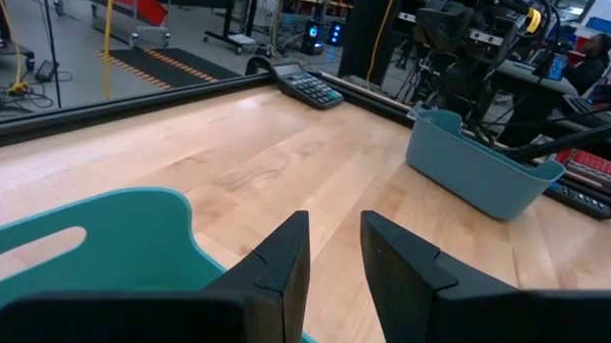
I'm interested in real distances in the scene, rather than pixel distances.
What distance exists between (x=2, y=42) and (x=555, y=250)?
3.315 metres

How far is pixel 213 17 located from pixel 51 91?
3867 millimetres

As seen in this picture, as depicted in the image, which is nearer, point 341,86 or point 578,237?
point 578,237

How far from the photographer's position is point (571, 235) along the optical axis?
0.461 metres

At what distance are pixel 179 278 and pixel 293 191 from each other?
0.186 meters

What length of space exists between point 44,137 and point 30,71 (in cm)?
282.7

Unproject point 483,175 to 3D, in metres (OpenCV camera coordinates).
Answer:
(0.236, 0.005, 0.430)

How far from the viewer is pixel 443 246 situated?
357 mm

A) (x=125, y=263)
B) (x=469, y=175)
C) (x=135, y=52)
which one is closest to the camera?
(x=125, y=263)

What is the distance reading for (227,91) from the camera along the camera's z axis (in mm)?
587

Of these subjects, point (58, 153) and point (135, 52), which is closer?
point (58, 153)

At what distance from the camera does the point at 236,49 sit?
15.180 feet

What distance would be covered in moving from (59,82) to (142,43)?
1507 millimetres

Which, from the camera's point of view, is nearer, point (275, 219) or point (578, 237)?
point (275, 219)

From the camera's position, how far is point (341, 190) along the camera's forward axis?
404 mm

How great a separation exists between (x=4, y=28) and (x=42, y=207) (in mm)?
3128

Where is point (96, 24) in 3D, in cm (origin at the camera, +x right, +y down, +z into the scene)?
(-242.6, -170.2, 373.6)

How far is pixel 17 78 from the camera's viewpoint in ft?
7.342

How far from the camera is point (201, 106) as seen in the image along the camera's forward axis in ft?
1.678

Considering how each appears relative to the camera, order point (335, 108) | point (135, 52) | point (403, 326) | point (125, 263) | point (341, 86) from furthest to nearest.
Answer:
1. point (135, 52)
2. point (341, 86)
3. point (335, 108)
4. point (125, 263)
5. point (403, 326)

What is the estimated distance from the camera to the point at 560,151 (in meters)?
0.582

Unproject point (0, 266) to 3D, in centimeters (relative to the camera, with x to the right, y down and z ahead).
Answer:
(-19.9, 6.2, 21.1)

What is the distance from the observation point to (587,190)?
0.602m
